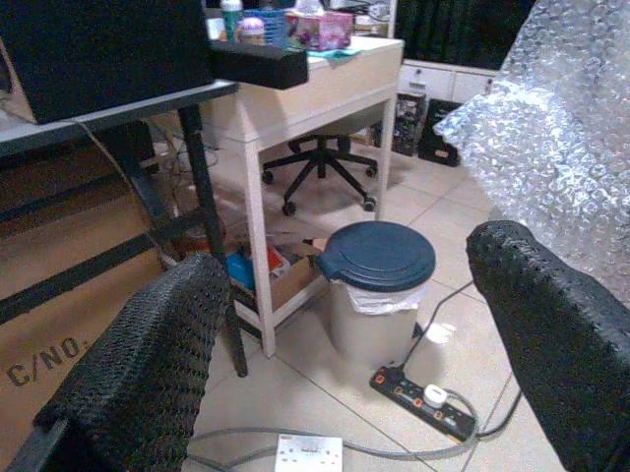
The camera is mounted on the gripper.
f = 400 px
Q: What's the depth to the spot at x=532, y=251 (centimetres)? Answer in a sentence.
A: The z-distance from the camera to the spot at x=532, y=251 is 7.9 centimetres.
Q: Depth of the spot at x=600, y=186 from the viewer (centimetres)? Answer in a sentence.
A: The spot at x=600, y=186 appears at a camera distance of 21.3 centimetres.
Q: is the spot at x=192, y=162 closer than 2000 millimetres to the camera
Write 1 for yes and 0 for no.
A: 1
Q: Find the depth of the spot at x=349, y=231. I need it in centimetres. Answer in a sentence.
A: Relative to the camera, the spot at x=349, y=231 sits at a depth of 103.0 centimetres.
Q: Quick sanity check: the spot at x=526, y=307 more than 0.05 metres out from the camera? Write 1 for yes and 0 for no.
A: 1
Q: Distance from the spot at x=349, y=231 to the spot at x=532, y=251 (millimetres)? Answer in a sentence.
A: As the crow flies, the spot at x=532, y=251 to the spot at x=349, y=231 is 952 millimetres.
